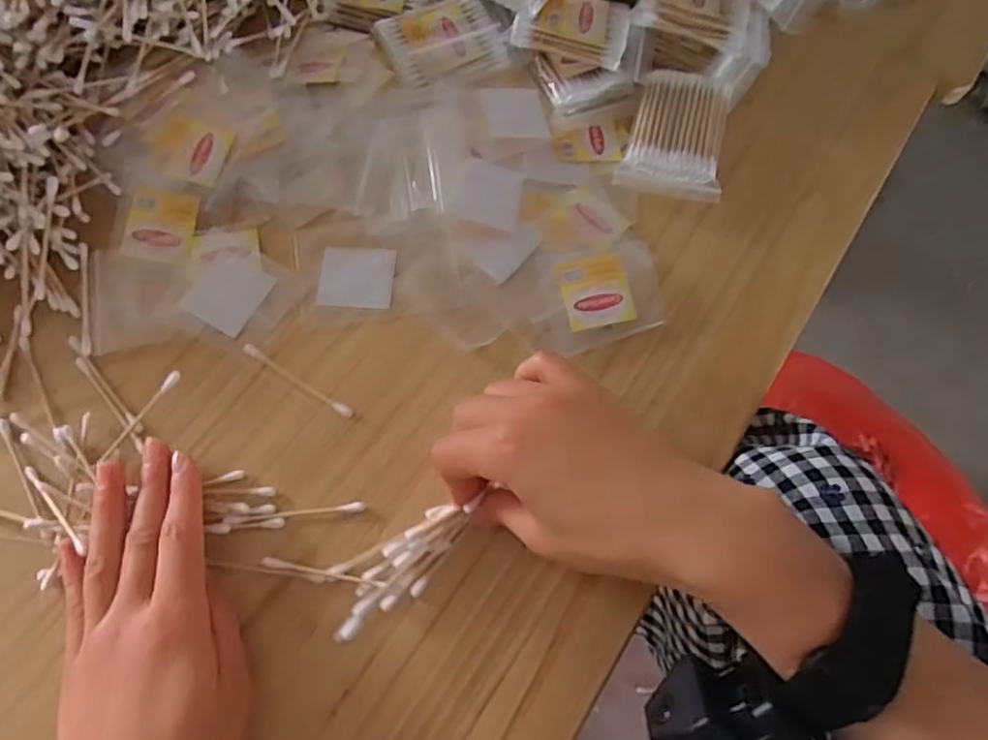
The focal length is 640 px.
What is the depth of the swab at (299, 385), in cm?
33.5
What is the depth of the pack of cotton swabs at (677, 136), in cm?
40.2
